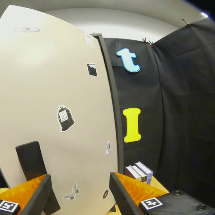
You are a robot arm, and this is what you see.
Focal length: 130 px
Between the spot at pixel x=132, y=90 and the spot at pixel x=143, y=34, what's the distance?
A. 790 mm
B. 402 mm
A.
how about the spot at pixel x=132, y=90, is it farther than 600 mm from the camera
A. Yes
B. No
A.
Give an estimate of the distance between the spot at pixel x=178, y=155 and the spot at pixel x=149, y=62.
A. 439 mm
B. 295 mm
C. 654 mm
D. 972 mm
D.
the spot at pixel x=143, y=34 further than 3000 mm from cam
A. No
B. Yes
A.
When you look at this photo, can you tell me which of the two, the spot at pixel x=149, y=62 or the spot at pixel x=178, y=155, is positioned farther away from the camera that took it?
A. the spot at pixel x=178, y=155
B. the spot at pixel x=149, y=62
B.
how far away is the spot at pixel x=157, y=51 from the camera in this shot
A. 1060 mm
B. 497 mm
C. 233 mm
A.
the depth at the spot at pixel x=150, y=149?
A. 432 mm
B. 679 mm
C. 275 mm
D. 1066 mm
D.
